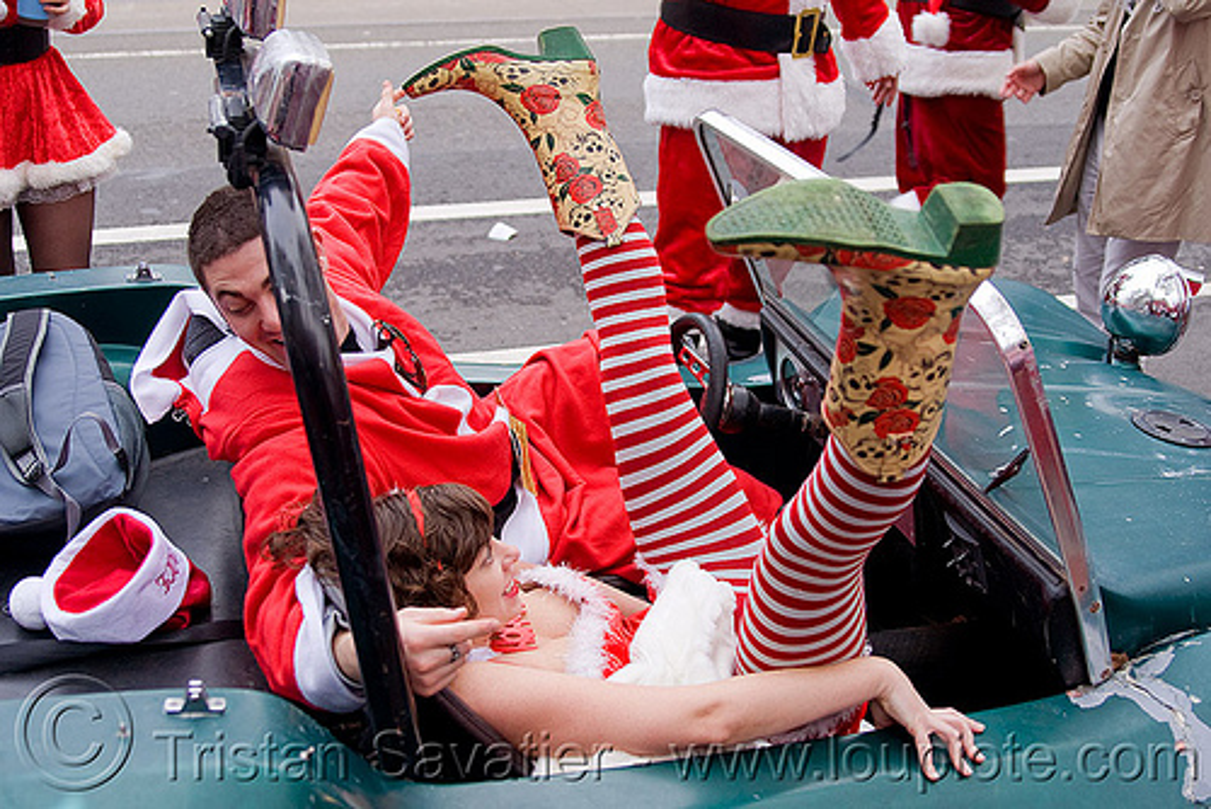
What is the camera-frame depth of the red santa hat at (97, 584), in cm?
173.5
